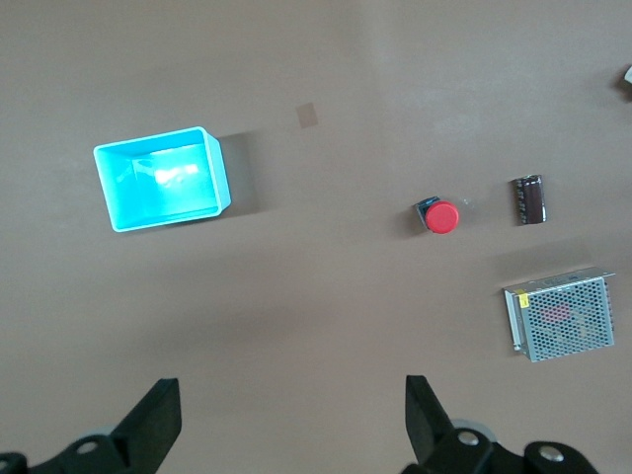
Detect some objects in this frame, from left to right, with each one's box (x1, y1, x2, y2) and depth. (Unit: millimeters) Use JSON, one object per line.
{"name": "blue plastic bin", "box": [94, 126, 231, 232], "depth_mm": 541}
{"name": "red push button", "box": [425, 201, 459, 234], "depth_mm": 453}
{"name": "metal power supply", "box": [504, 268, 614, 361], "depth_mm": 501}
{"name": "black cylindrical capacitor", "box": [514, 175, 547, 224], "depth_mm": 496}

